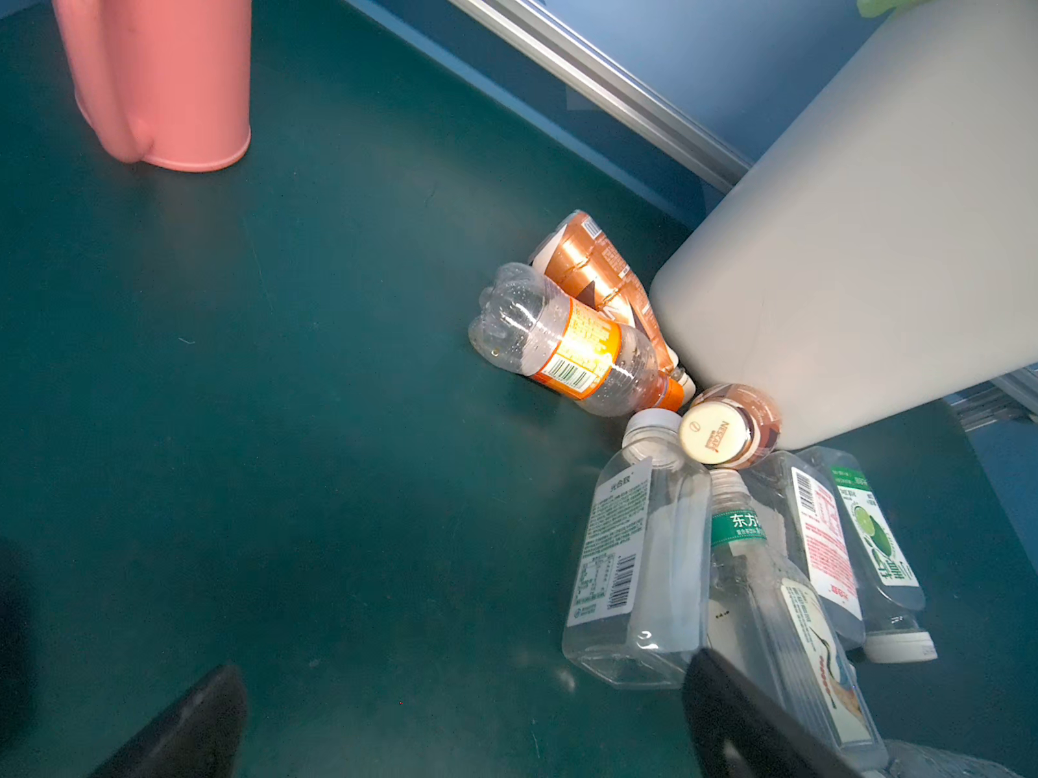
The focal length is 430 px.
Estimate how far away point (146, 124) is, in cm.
23.8
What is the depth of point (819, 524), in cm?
30.5
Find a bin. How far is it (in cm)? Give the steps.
Location: (887, 235)
Endpoints: (839, 72), (955, 392)
Apparent span = sqrt((955 - 839)**2 + (392 - 72)**2) = 340 px
Real span ~ 20.5 cm
Depth = focal length * real span / apparent span = 430 * 20.5 / 340 = 25.9 cm
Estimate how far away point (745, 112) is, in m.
0.454
